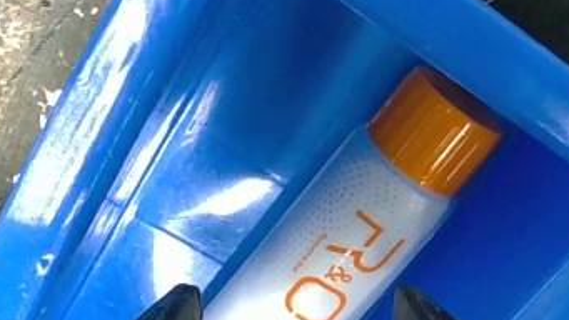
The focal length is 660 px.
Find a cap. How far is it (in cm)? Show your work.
Position in the image: (431, 130)
Opposite edges: (390, 96), (478, 168)
Apparent size = sqrt((478 - 390)**2 + (168 - 96)**2) = 114 px
Physical size ~ 2.6 cm
Depth = focal length * physical size / apparent size = 660 * 2.6 / 114 = 15.1 cm
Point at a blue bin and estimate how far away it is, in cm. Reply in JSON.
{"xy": [269, 17], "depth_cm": 16.5}
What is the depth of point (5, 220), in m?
0.10
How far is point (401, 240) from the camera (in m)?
0.16
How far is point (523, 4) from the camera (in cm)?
16.7
